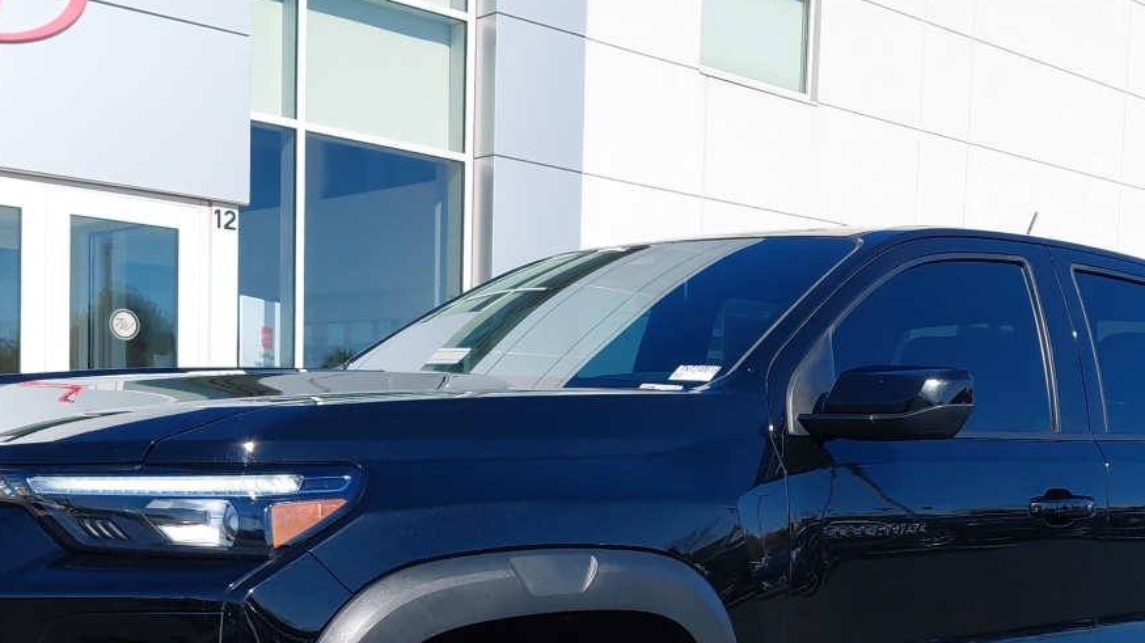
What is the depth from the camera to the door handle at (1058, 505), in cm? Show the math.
Opposite edges: (1028, 505), (1096, 505)
True span across the view ≈ 16.3 cm
Apparent span = 1096 - 1028 = 68 px
Focal length ≈ 1510 px
Depth = focal length · true span / apparent span = 1510 · 16.3 / 68 = 362.0 cm
